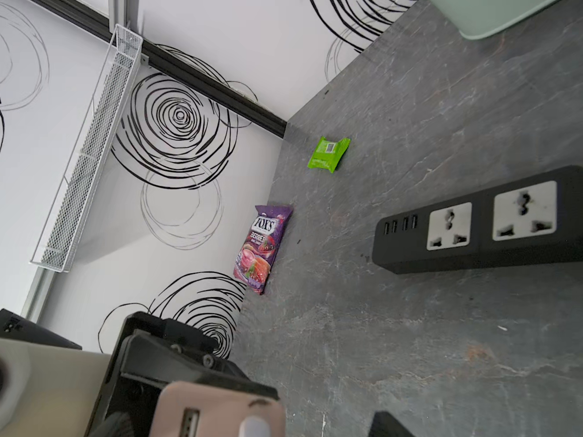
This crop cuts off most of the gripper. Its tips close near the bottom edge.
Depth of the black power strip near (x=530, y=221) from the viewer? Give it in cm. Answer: 19.4 centimetres.
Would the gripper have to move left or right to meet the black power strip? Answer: Right.
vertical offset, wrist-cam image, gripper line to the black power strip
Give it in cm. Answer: 2.0 centimetres up.
